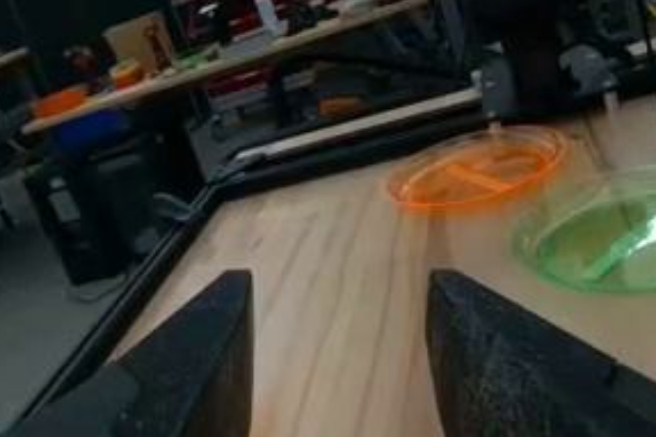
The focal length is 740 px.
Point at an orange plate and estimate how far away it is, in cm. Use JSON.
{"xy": [476, 170], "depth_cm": 67.3}
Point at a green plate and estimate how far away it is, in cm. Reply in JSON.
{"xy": [654, 227], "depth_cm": 47.9}
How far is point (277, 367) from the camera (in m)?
0.48
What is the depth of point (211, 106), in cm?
389.2
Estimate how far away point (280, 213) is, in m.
0.75
